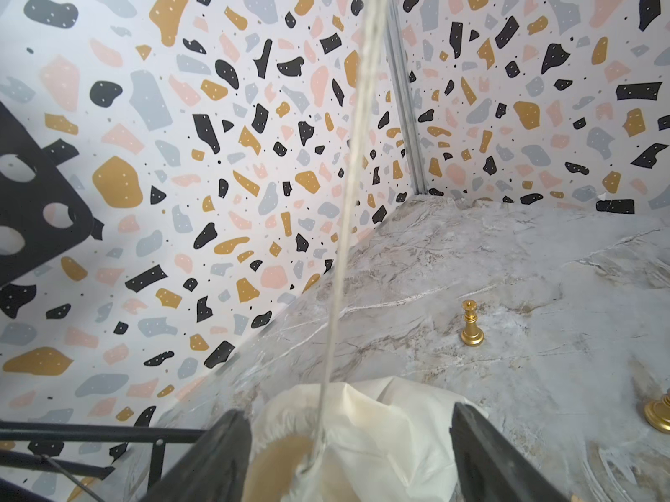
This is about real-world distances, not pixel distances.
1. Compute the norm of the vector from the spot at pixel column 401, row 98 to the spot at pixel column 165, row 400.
80.9 centimeters
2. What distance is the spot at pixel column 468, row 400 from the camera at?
33.5 centimeters
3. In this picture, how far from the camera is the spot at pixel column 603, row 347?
32.5 centimeters
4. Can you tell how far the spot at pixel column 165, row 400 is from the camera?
52.2 centimeters
